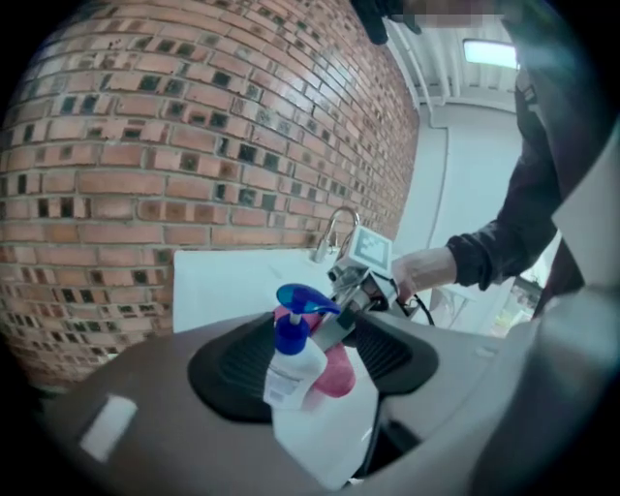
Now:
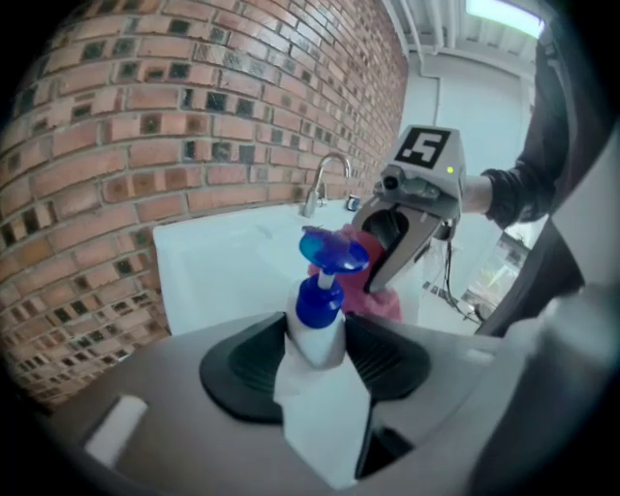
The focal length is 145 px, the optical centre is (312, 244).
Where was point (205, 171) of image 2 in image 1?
[231, 212]
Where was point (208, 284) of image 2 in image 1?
[216, 312]
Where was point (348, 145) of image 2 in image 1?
[361, 198]
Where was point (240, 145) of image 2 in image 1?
[264, 194]
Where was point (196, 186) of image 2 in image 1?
[220, 223]
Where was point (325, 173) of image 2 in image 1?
[337, 223]
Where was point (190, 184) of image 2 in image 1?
[216, 220]
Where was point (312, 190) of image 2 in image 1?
[323, 238]
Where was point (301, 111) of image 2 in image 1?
[320, 167]
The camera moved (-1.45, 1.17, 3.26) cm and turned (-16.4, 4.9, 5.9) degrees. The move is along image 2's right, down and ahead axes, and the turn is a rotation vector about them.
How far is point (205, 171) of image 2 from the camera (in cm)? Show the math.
Match in image 1: (231, 212)
Lens distortion: too large to triangulate
Estimated depth ≈ 29.4 cm
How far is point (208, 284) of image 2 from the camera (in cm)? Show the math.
Match in image 1: (216, 312)
Lens distortion: too large to triangulate
Estimated depth ≈ 22.7 cm
